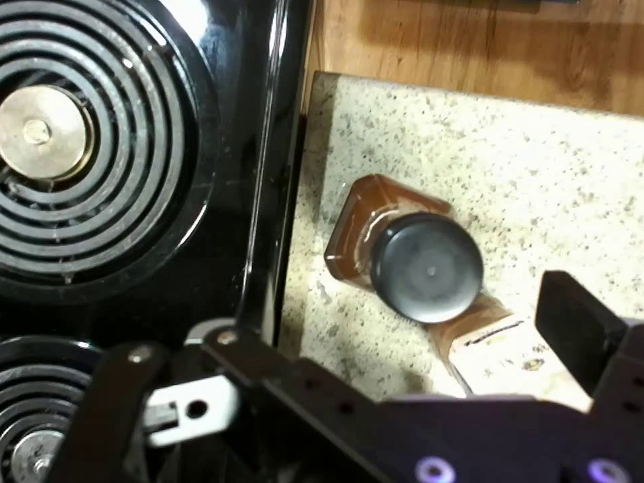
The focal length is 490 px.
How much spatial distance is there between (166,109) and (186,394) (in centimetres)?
25.3

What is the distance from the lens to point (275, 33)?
0.32m

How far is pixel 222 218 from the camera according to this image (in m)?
0.33

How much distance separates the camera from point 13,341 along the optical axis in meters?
0.34

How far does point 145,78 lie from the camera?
0.32 meters

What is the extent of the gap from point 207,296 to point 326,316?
10.4cm

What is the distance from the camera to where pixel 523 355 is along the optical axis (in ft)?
0.92

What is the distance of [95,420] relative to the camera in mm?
87

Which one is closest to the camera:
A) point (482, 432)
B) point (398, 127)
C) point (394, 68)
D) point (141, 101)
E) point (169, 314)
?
point (482, 432)

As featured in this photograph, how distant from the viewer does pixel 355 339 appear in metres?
0.40

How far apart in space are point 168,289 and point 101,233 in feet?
0.19

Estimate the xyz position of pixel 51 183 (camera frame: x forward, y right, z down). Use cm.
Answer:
(32.6, -18.0, -3.9)

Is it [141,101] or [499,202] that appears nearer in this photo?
[141,101]

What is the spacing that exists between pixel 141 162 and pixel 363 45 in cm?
98.2

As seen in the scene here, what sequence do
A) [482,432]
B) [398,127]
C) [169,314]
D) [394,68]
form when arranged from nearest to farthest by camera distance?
[482,432] → [169,314] → [398,127] → [394,68]

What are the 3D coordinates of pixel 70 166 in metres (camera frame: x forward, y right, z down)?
(0.320, -0.164, -0.049)

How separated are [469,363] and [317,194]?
171 mm

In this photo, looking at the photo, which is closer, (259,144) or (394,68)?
(259,144)

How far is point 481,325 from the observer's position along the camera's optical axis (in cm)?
32.1

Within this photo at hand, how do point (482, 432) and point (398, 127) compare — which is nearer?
point (482, 432)

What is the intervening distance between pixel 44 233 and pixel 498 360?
0.979ft

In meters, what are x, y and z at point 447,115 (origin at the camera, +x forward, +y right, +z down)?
(0.381, 0.096, -0.097)

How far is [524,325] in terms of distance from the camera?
0.30m
